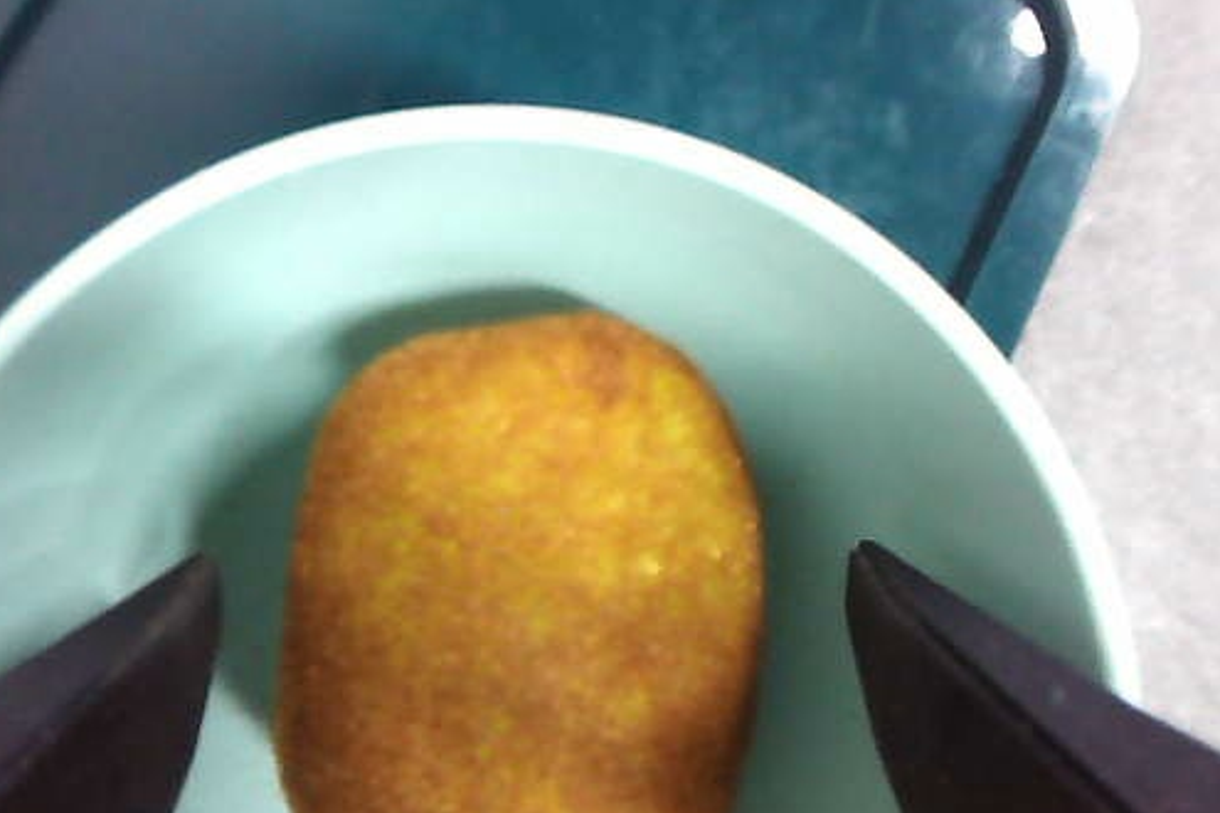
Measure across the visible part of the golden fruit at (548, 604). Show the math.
Actual size ≈ 5.4 cm
Edge pixels: (287, 604), (762, 604)
Apparent size = 762 − 287 = 475 px
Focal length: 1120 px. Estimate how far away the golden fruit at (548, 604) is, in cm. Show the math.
Depth = focal length × actual size ÷ apparent size = 1120 × 5.4 ÷ 475 = 12.7 cm
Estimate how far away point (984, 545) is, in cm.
11.6
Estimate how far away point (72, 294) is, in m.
0.10
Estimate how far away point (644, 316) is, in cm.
13.7
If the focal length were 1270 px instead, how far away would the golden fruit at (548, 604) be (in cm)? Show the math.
Depth = focal length × actual size ÷ apparent size = 1270 × 5.4 ÷ 475 = 14.4 cm
